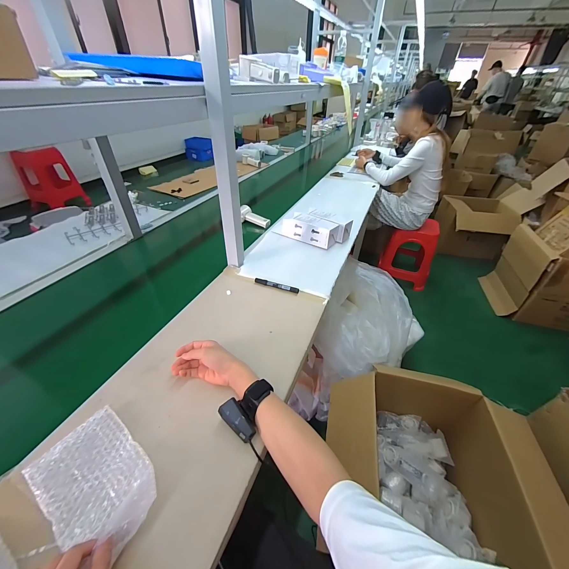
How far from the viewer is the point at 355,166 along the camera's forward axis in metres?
1.667

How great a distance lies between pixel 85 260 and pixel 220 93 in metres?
0.666

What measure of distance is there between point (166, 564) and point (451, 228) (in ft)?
8.097

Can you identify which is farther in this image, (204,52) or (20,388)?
(20,388)

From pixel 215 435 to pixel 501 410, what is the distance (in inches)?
36.71

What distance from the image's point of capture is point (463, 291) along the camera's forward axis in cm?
185.6

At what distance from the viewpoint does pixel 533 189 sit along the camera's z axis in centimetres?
200.1

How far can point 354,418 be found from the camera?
0.794 meters

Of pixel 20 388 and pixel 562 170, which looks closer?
pixel 20 388

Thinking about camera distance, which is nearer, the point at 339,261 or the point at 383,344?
the point at 339,261

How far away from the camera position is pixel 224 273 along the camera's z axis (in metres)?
0.776

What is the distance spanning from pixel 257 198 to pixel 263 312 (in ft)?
4.419

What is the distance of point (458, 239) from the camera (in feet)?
6.893

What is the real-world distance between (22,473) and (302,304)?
0.582 metres

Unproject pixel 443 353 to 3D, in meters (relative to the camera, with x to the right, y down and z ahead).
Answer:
(0.882, 0.381, 1.401)

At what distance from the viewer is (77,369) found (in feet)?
2.146

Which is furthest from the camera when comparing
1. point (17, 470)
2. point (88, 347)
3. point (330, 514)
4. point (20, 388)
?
point (88, 347)

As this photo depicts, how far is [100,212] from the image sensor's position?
1.032 meters

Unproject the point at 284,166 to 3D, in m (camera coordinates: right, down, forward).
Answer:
(0.004, -0.916, 1.966)

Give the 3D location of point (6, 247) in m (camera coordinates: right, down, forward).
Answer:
(-0.879, -0.117, 0.801)

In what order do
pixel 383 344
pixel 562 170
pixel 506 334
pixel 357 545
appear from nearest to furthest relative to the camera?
pixel 357 545, pixel 383 344, pixel 506 334, pixel 562 170

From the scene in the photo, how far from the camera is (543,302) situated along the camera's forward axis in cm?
153.5

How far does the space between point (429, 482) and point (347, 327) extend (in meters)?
0.539
